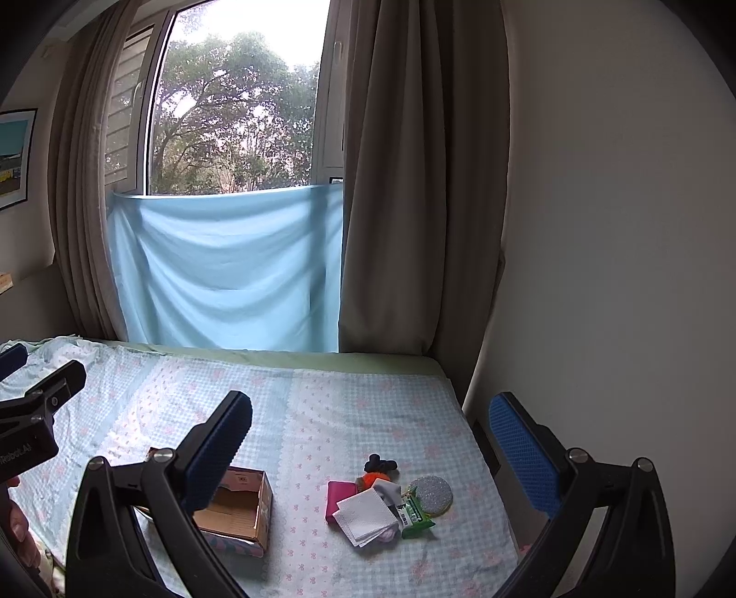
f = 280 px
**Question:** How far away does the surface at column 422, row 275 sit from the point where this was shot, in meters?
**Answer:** Roughly 0.929 m.

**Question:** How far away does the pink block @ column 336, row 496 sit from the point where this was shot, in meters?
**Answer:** Roughly 0.519 m.

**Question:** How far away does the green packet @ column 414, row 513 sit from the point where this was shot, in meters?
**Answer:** Roughly 0.471 m.

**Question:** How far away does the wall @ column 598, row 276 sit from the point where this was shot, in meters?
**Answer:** Roughly 0.470 m.

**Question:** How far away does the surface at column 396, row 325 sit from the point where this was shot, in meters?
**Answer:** Roughly 1.030 m.

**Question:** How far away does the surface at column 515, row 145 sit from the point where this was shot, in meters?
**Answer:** Roughly 0.733 m.

